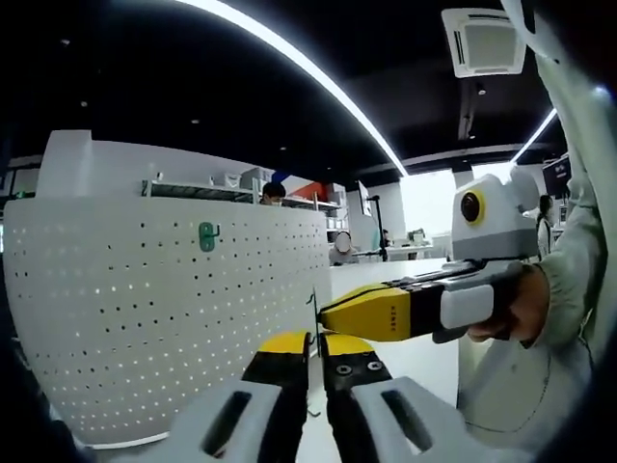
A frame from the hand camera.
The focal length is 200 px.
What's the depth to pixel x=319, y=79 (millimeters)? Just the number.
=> 1553
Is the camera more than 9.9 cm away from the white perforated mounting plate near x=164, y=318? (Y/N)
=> Y.
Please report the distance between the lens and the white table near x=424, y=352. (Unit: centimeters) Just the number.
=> 37.3
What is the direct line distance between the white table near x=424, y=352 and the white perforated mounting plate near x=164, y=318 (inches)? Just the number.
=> 20.6
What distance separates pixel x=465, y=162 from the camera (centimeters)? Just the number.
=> 405.1
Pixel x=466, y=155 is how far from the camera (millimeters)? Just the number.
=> 3984
